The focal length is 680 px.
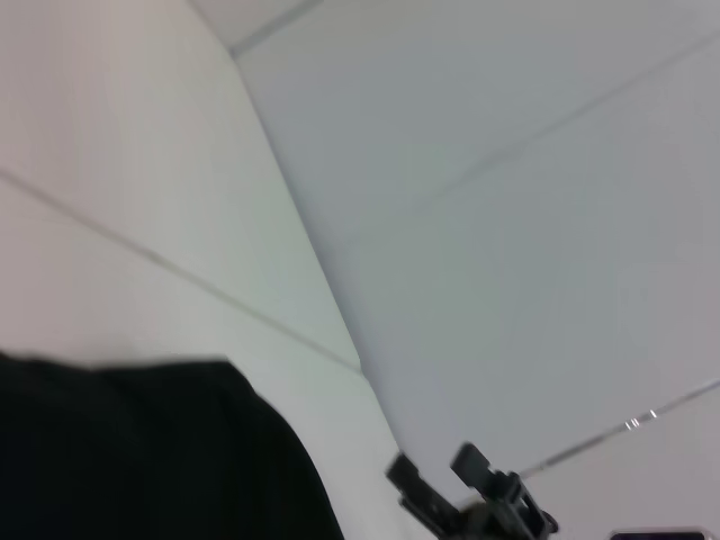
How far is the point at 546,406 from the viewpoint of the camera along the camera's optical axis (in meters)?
0.813

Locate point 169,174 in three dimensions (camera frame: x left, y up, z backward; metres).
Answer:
(0.156, 0.085, -0.588)

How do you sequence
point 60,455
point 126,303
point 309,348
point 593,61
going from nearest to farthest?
point 60,455 → point 126,303 → point 309,348 → point 593,61

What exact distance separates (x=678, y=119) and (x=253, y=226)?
52.5 cm

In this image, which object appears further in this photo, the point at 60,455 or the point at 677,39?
the point at 677,39

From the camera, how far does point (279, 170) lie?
3.292 feet

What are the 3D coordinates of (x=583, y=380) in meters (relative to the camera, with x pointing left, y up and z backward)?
(-0.270, -0.125, -0.806)

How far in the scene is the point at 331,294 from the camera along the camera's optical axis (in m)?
0.922

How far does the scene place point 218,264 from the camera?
593mm

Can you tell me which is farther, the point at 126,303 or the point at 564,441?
the point at 564,441

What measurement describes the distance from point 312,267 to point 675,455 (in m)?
0.480

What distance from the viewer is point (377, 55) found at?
38.74 inches

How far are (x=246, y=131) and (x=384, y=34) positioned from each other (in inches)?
9.68

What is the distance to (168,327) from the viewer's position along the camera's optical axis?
45.0 cm

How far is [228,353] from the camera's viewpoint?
519 mm

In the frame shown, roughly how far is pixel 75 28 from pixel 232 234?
0.220m

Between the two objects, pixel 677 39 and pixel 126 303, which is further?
pixel 677 39

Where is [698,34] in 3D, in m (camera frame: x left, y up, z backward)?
(-0.423, 0.293, -0.845)

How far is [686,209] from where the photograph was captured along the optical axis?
0.809m

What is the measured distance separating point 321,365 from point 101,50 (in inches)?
14.40

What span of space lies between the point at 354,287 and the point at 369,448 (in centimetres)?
25.7

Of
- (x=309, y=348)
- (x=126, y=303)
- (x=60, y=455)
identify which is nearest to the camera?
(x=60, y=455)

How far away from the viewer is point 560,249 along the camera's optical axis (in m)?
0.847
